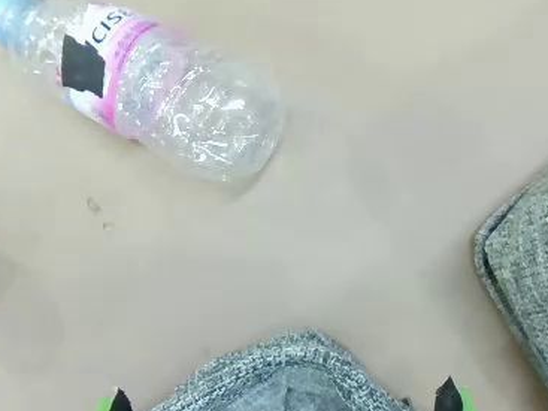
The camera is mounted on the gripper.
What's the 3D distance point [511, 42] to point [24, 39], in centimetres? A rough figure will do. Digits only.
24
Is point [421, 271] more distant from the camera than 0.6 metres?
No.
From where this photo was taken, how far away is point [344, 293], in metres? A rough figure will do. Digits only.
0.24
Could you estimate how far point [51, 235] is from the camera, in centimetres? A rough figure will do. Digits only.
26
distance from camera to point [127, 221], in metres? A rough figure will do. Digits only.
0.26
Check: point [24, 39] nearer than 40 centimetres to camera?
Yes.
